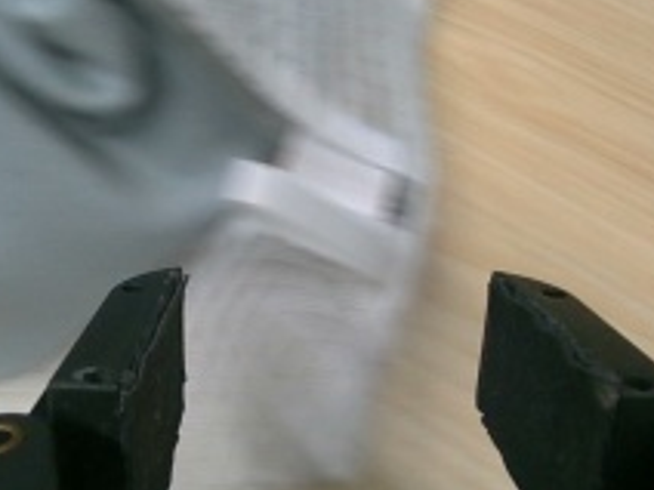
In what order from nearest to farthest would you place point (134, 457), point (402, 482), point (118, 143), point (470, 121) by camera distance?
1. point (134, 457)
2. point (402, 482)
3. point (118, 143)
4. point (470, 121)

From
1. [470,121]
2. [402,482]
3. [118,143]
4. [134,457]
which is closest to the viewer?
[134,457]

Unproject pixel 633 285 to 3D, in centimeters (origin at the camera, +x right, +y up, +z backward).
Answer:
(7.5, -1.0, -17.3)

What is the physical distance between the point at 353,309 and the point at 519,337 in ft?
0.239

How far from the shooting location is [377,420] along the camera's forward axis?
0.151 metres

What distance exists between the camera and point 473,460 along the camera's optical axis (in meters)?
0.148

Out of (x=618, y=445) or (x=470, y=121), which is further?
(x=470, y=121)

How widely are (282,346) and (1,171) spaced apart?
0.084 m

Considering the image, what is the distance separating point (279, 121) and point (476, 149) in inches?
2.16

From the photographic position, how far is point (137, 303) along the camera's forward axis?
86mm

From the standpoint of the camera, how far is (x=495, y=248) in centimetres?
17.5

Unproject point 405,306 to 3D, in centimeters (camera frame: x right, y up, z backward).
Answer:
(1.9, -1.5, -16.5)

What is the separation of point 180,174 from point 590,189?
0.357 feet

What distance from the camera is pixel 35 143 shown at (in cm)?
16.8

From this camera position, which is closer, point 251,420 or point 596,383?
point 596,383

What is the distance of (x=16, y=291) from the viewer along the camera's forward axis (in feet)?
0.511

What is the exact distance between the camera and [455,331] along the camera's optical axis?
0.163 meters

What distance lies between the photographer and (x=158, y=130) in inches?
6.89

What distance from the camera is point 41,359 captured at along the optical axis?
0.156m

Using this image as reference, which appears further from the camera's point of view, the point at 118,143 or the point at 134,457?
the point at 118,143

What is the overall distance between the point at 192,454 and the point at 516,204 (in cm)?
10.5

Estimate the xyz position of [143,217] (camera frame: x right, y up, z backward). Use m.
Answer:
(-0.047, 0.007, -0.168)

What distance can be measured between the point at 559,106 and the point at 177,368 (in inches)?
5.93
